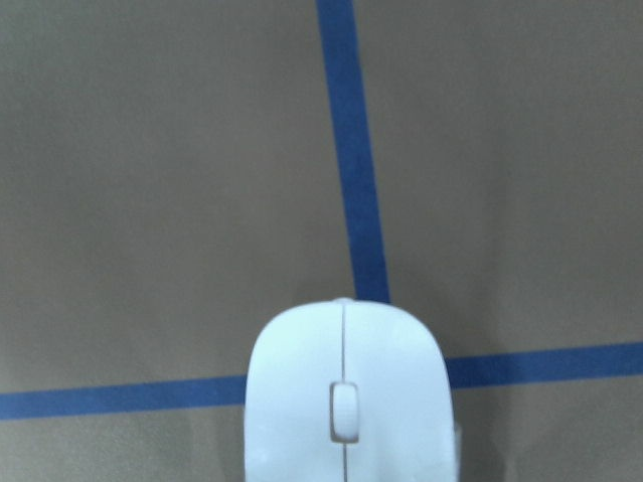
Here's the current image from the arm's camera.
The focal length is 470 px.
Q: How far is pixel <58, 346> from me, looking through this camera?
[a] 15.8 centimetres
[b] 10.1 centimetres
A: [a] 15.8 centimetres
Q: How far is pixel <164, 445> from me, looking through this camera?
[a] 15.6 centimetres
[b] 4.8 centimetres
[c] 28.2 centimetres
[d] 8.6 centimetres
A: [a] 15.6 centimetres
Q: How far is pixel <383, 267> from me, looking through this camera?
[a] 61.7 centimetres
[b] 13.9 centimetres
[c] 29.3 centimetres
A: [b] 13.9 centimetres
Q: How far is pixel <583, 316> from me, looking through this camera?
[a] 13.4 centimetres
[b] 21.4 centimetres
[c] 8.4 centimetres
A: [a] 13.4 centimetres
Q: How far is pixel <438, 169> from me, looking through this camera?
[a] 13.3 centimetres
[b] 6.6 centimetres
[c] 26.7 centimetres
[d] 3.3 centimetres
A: [a] 13.3 centimetres
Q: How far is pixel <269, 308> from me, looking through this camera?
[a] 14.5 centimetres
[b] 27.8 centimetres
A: [a] 14.5 centimetres
